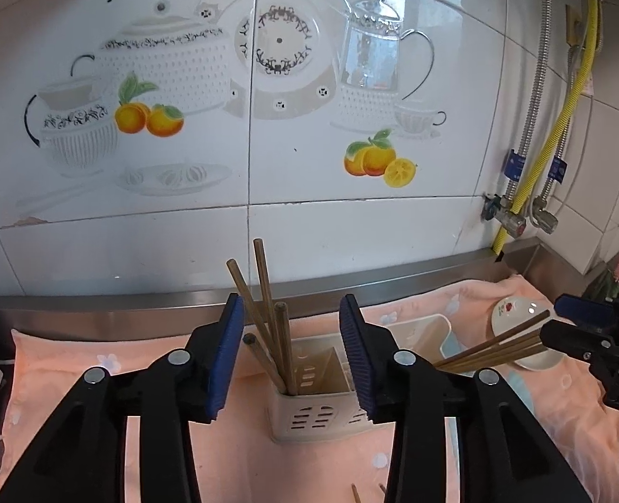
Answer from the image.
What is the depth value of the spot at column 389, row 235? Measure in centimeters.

about 37.5 centimeters

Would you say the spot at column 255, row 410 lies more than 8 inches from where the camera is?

yes

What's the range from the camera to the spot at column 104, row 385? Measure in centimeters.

about 6.1 centimeters

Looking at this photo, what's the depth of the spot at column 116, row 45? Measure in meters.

about 0.156 meters

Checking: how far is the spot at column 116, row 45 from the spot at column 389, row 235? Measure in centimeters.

about 37.5 centimeters

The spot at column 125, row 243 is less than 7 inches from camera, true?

no

